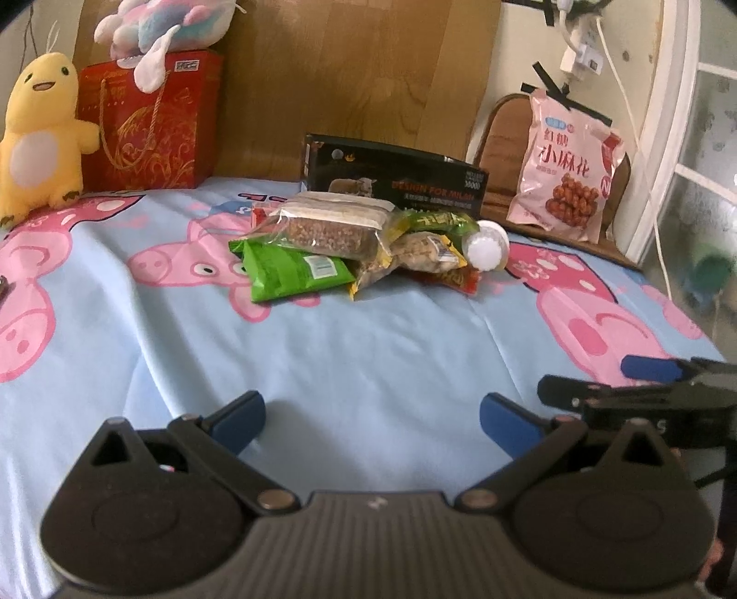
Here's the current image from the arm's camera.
Give an estimate of the distance between the surface at <181, 387> and the surface at <171, 73>. In cm, please.

around 39.8 centimeters

Give an estimate of the distance between the surface at <343, 29> and the surface at <467, 306>. In cm, please.

around 44.2 centimeters

Give an estimate of the distance between the surface at <542, 562> and the surface at <294, 480>. In cm, please.

around 10.1 centimeters

In this image, which is closer: the surface at <181, 387> or the surface at <343, 29>?

the surface at <181, 387>

What's the camera's distance to the surface at <217, 252>? In cm, please.

around 24.1 centimeters

Is the surface at <294, 480> less than 7.6 centimeters out from the lens? Write 1 for yes and 0 for no.

0

Is the surface at <542, 562> nearer to the point the photo was taken from than the surface at <467, 306>? Write 1 for yes and 0 for no.

1

